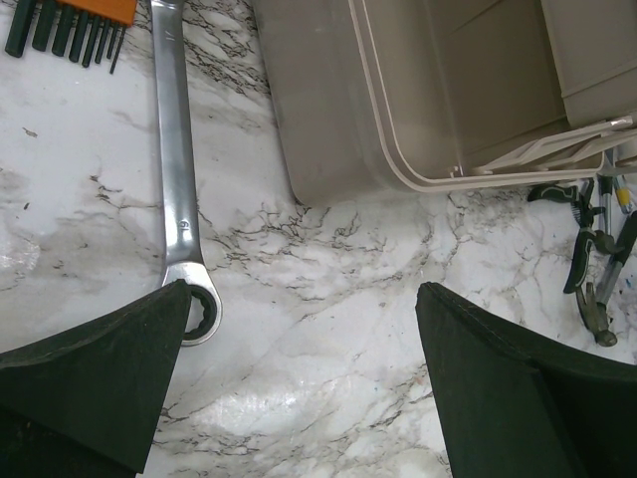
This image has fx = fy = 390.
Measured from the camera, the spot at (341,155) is 19.5 centimeters away.
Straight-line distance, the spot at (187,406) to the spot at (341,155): 15.4 centimeters.
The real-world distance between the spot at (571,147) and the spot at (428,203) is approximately 12.1 centimeters.
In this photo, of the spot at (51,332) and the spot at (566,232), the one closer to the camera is the spot at (51,332).
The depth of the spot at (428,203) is 33.4 centimeters.
